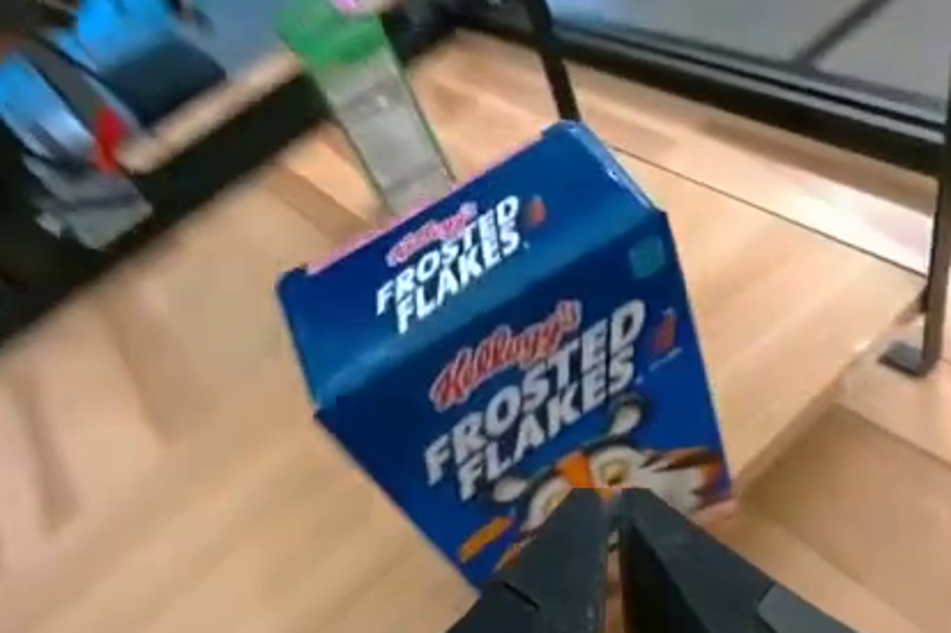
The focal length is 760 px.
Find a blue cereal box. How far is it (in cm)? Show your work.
Location: (493, 332)
Opposite edges: (319, 418), (684, 298)
Size in the image = sqrt((684 - 319)^2 + (418 - 298)^2) = 384 px
Real size: about 7.7 cm
Depth = focal length * real size / size in the image = 760 * 7.7 / 384 = 15.2 cm
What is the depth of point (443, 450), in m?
0.156
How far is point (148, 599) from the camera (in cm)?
27.7
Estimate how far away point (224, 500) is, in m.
0.297
